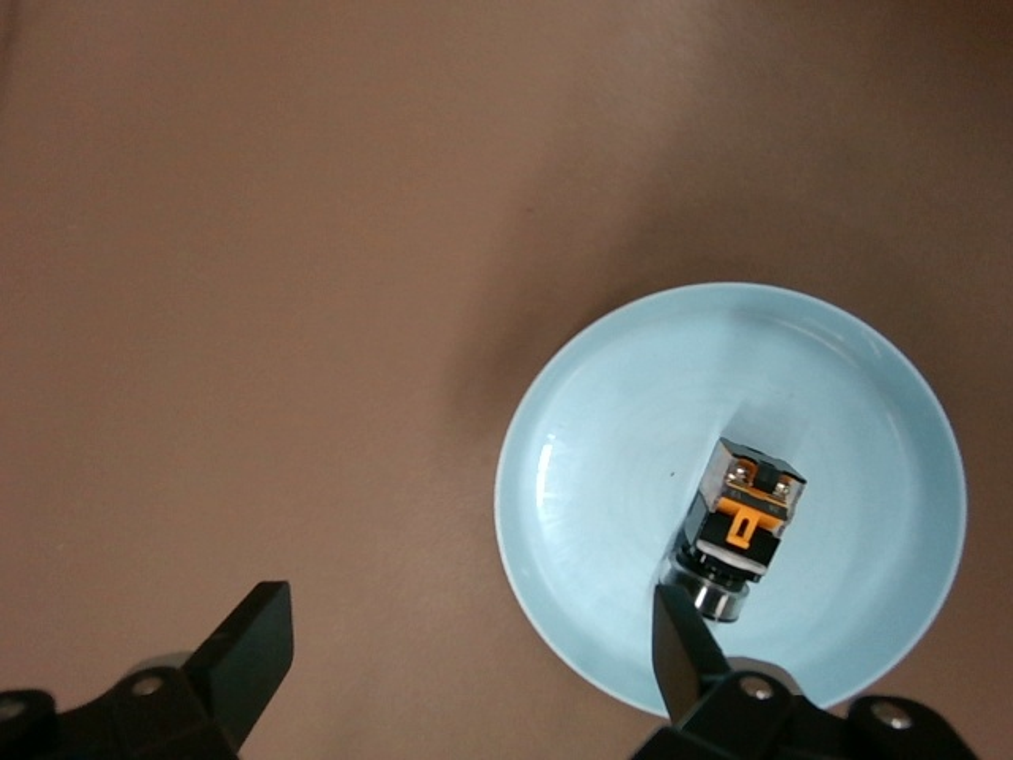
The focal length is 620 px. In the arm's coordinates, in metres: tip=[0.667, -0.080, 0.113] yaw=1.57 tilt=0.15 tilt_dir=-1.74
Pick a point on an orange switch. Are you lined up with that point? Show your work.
Orange switch: at (744, 518)
Going straight down, the gripper lands at: (525, 512)
Gap right in the image ≈ 0.087 m
Gap up in the image ≈ 0.007 m
Image right, in the arm's axes = (cos(yaw), sin(yaw)) = (cos(1.57), sin(1.57)) = (0.001, 1.000)
Image up, in the arm's axes = (-sin(yaw), cos(yaw)) = (-1.000, 0.001)
Move = gap right × image right + gap up × image up = 0.087 × (0.001, 1.000) + 0.007 × (-1.000, 0.001) = (-0.007, 0.087) m
Target = tip + move = (0.667, -0.080) + (-0.007, 0.087) = (0.660, 0.007) m
Length of the move = √((-0.007)² + 0.087²) = 0.087 m
Lined up (within 0.02 m)? 0.087 ≥ 0.02, so no
